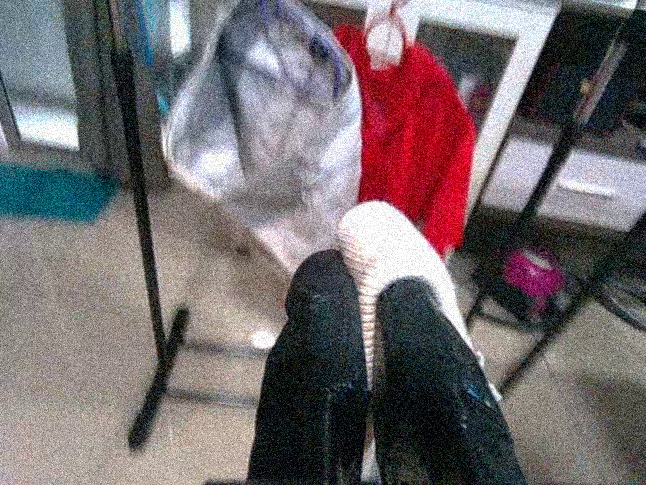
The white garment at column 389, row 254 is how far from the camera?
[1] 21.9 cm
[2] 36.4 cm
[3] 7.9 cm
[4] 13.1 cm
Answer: 3
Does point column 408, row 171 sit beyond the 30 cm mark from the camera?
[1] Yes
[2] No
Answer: 1
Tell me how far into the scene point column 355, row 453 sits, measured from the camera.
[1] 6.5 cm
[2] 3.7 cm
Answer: 1
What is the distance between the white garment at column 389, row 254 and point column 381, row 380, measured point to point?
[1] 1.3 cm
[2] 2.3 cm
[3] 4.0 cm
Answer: 2
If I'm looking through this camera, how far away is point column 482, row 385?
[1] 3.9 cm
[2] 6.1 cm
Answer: 2
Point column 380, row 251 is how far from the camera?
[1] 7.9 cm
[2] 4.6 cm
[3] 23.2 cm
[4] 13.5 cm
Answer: 1
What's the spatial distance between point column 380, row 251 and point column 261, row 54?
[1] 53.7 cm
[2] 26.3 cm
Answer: 1
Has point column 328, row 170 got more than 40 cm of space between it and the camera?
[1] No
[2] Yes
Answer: 2
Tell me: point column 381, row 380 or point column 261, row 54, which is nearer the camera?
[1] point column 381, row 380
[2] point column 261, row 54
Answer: 1
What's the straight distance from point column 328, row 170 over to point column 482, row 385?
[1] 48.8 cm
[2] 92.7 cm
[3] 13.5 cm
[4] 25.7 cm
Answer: 1
